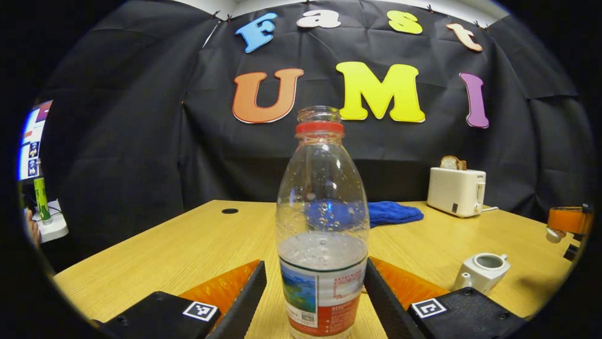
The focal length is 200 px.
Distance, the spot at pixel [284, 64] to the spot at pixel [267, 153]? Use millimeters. 444
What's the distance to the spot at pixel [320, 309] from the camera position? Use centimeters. 8.7
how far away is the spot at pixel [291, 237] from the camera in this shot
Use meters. 0.098
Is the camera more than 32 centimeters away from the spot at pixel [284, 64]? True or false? True.
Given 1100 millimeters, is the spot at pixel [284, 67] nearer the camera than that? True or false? True.
